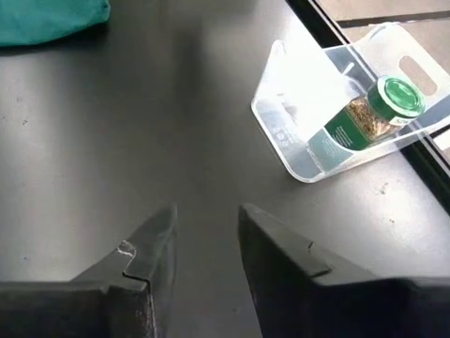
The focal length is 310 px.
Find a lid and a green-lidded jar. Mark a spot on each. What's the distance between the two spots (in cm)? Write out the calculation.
Lid: at (396, 98), depth ~ 25.2 cm
Green-lidded jar: at (377, 113), depth ~ 25.9 cm
Offset in the image plane ~ 1.6 cm
Depth offset = 25.9 - 25.2 = 0.7 cm
Total distance = sqrt(offset in the image plane**2 + depth offset**2) = sqrt(1.6**2 + 0.7**2) = 1.7 cm
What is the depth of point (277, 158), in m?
0.341
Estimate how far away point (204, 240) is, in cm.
28.2
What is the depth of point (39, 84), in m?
0.328
